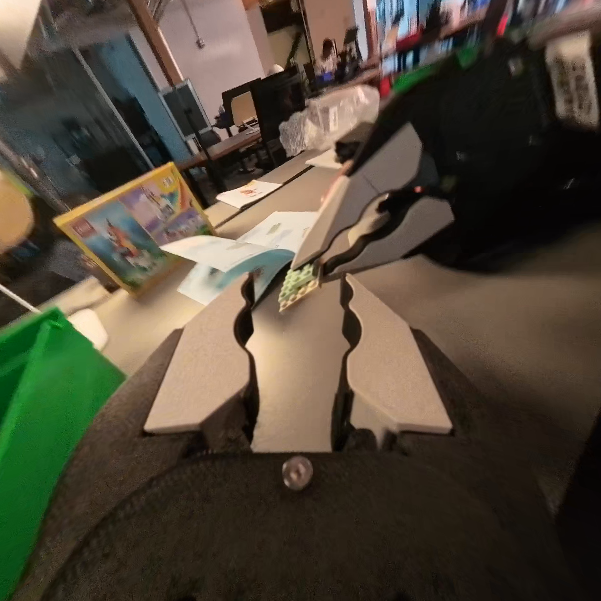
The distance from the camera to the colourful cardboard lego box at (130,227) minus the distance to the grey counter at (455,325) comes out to eight inches.
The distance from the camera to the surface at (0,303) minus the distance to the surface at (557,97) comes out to one hundred thirty-two inches.
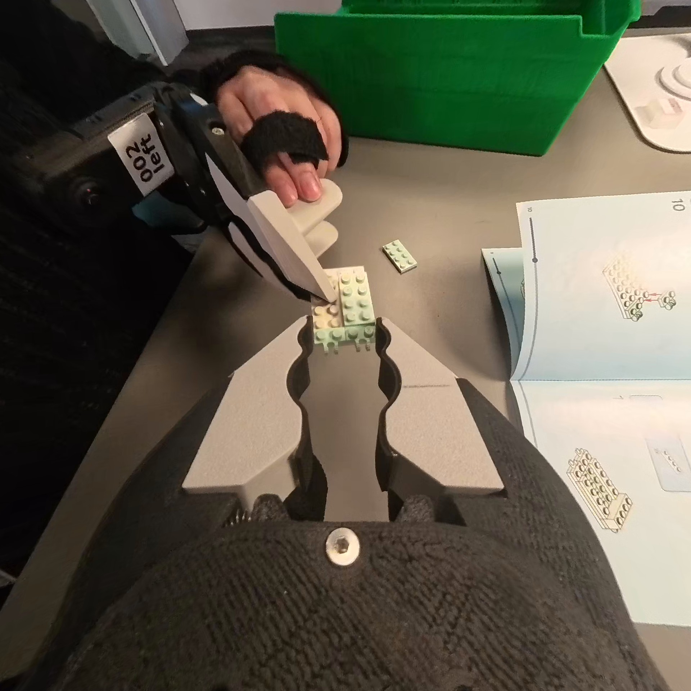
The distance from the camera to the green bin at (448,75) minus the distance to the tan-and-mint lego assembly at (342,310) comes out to four inches.
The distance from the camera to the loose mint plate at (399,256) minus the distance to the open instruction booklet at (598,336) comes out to three inches.
